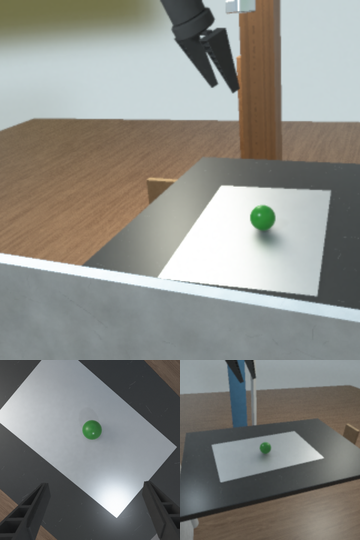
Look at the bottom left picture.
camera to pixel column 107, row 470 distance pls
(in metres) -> Pixel column 107, row 470 sits about 0.463 metres away.
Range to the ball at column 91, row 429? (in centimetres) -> It's 40.2 centimetres away.
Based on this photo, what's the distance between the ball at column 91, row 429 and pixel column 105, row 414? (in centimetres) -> My estimate is 8.8 centimetres.
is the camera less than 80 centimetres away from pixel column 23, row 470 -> yes
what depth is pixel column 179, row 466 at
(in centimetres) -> It's roughly 45.8 centimetres from the lens.
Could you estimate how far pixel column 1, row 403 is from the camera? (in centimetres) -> Roughly 46.5 centimetres.
